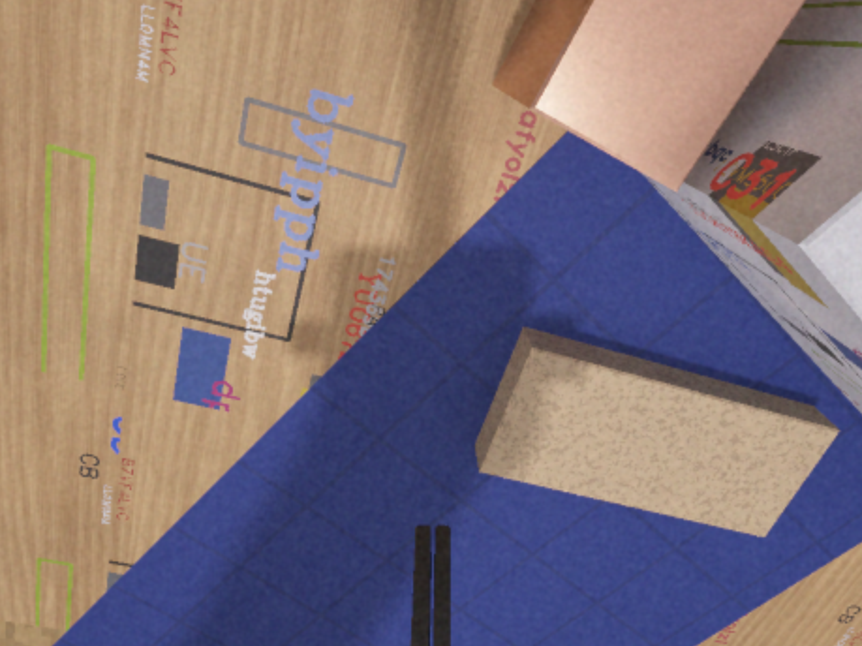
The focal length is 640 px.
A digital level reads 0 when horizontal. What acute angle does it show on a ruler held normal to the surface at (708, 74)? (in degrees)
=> 90°
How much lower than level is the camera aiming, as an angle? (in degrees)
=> 66°
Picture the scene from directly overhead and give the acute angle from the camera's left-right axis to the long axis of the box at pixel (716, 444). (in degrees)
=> 17°
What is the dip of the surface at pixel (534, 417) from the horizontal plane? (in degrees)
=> 0°
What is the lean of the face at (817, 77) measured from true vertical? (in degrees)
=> 0°
